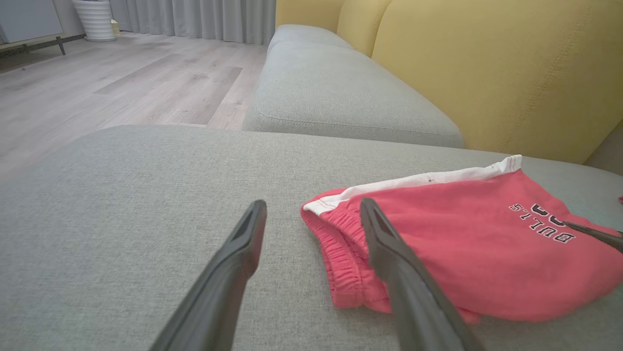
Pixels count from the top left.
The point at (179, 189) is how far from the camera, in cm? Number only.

23.8

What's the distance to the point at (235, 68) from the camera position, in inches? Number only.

82.7

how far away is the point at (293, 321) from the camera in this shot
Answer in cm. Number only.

15.2

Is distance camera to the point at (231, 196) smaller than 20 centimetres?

No.

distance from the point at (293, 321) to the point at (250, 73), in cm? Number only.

222.0

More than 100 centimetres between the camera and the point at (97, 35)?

Yes.

